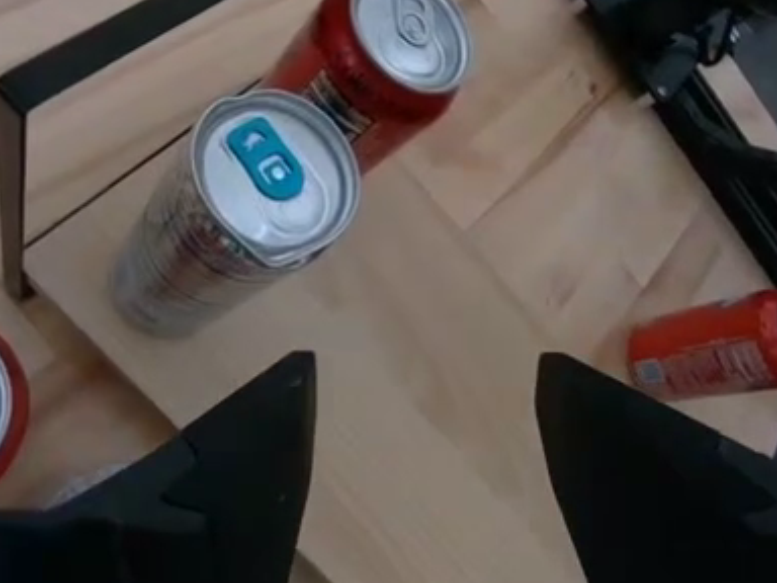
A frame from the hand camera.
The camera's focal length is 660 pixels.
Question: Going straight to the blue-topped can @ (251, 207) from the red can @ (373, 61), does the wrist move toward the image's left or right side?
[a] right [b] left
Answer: b

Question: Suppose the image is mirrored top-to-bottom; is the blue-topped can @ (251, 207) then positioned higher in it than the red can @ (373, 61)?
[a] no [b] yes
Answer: b

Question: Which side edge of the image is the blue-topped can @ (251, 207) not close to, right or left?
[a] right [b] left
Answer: a

